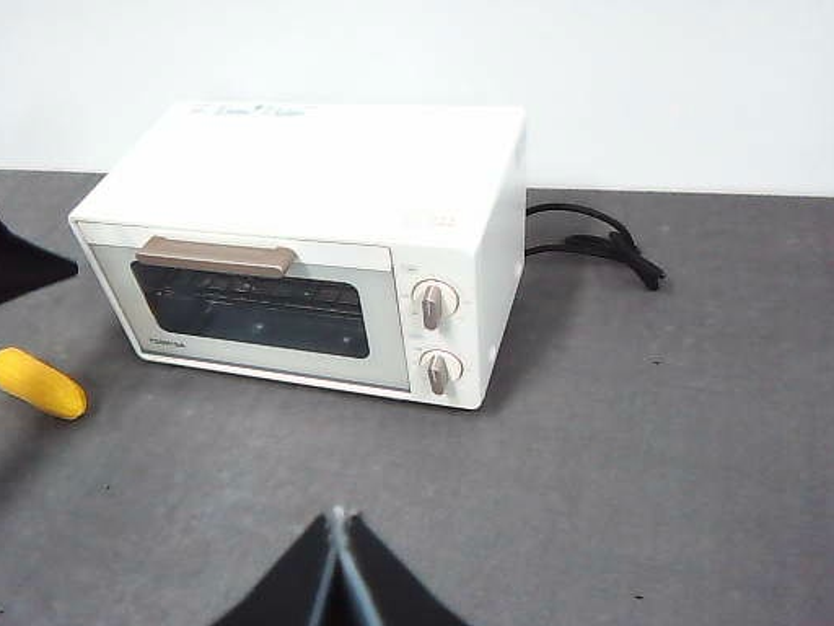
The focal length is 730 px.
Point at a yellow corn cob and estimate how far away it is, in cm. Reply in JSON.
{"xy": [21, 374], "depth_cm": 74.9}
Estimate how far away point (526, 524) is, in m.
0.593
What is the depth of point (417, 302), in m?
0.573
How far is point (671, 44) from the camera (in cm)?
75.1
